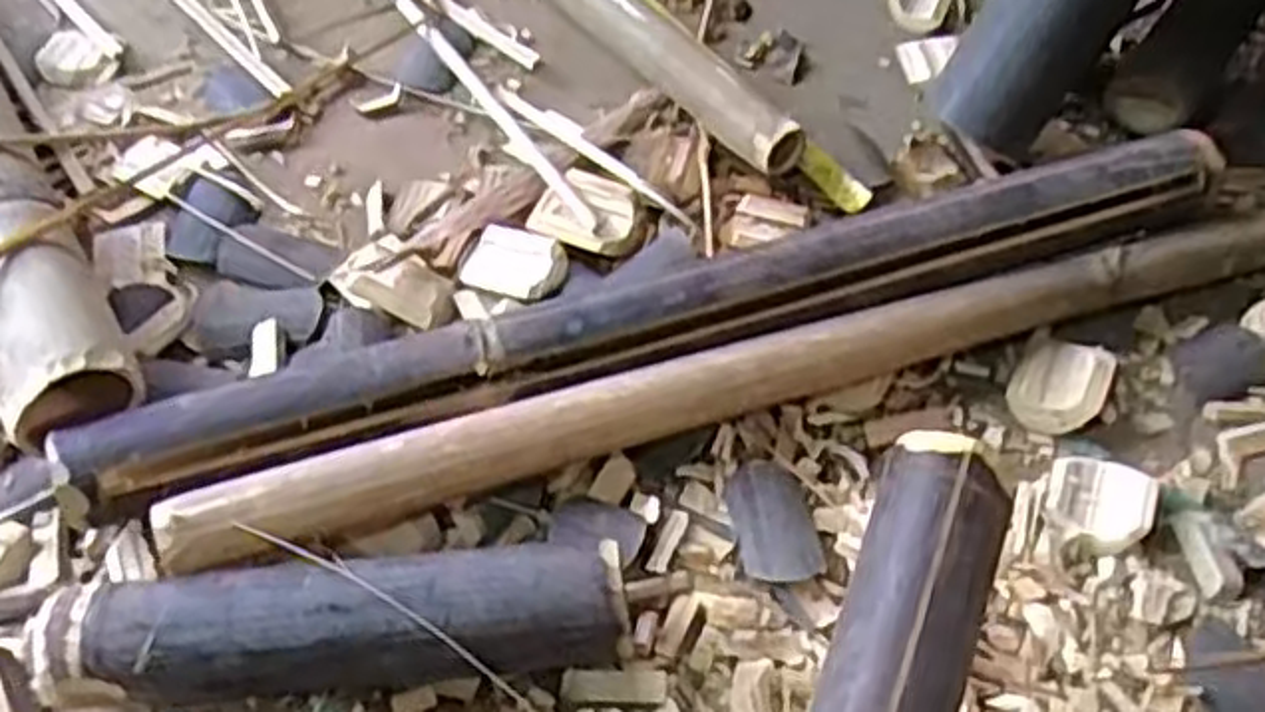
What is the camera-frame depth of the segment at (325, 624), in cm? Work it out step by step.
Opposite edges: (25, 649), (621, 602)
Real size across the line of sight ≈ 28.2 cm
Size in the image = √((621 − 25)² + (649 − 602)²) = 598 px
Focal length ≈ 1160 px
Depth = focal length × real size / size in the image = 1160 × 28.2 / 598 = 54.7 cm
